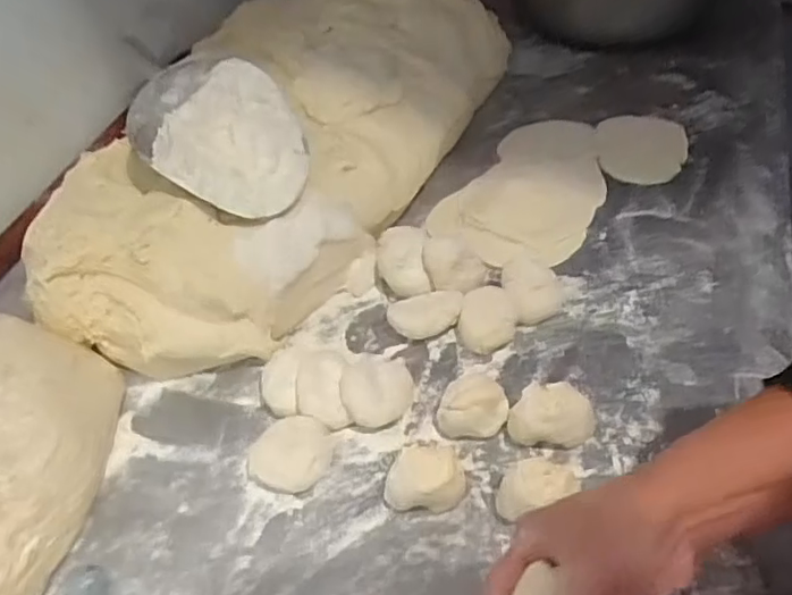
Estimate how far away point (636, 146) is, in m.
0.796
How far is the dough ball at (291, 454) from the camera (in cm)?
55.7
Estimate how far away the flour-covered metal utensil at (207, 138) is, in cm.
66.1
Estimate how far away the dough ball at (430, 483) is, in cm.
52.7
